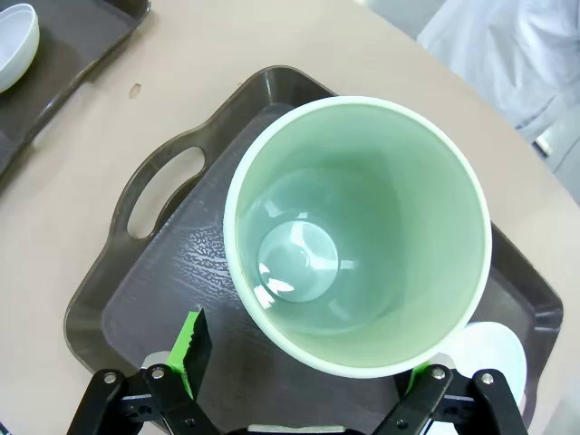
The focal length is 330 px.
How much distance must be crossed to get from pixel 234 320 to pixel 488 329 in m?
0.191

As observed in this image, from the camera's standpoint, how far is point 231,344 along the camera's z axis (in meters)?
0.234

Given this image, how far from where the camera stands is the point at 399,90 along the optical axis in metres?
0.295

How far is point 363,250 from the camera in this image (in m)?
0.198

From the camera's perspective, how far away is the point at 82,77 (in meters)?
0.244

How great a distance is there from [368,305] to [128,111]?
0.830ft

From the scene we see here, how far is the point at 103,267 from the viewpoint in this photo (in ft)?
0.710

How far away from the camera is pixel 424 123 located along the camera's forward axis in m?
0.103

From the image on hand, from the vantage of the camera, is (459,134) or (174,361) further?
(459,134)

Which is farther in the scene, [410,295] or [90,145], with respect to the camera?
[90,145]

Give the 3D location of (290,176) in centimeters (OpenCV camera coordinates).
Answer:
(0.0, -2.2, 15.2)

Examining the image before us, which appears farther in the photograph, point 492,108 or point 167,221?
point 492,108

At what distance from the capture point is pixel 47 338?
0.711ft

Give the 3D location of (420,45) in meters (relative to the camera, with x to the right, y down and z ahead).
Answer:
(0.144, -0.199, 0.311)

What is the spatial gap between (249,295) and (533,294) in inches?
12.65

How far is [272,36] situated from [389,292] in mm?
265

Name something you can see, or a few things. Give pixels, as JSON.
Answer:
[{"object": "pale green cup", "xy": [358, 236]}]

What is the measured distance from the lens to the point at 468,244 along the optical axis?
10.6 cm
